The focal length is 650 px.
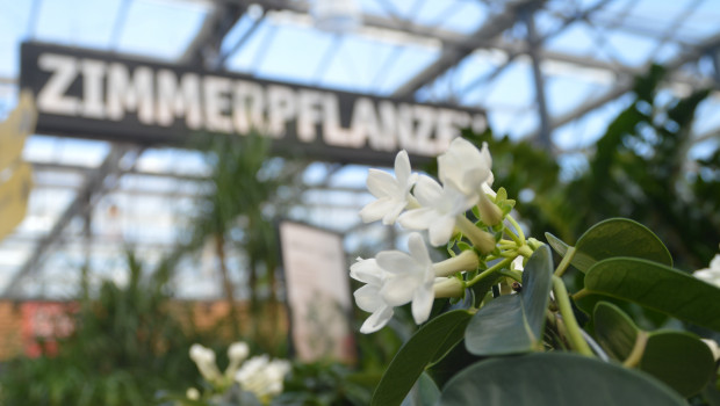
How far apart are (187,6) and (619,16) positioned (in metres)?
5.63

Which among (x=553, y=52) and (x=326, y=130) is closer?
(x=326, y=130)

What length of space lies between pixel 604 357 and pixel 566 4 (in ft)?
27.6

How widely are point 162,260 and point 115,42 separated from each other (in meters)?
4.88

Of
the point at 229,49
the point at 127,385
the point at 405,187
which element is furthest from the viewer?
the point at 229,49

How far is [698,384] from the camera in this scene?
39cm

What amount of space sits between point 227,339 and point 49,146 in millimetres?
7231

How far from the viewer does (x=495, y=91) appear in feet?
35.2

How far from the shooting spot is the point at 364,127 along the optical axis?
4523 mm

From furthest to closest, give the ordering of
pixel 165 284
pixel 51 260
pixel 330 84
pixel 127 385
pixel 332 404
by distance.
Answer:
pixel 330 84 > pixel 51 260 > pixel 165 284 > pixel 127 385 > pixel 332 404

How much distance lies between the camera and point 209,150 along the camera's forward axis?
396 cm

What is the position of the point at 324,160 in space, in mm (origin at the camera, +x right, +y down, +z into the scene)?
(-241, -288, 4438)

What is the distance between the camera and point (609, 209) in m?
2.54

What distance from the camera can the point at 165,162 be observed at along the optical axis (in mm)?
10227

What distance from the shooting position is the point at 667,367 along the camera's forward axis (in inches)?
14.8

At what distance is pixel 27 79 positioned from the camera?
3633 millimetres

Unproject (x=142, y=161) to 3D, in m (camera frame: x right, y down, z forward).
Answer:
(-3.36, -0.64, 10.08)

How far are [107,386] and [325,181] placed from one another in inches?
271

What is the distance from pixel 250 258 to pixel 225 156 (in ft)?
2.16

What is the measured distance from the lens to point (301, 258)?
238 centimetres

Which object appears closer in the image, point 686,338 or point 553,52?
point 686,338

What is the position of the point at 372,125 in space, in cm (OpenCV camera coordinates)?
(9, -54, 456)

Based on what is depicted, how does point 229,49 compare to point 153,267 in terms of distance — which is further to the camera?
point 229,49
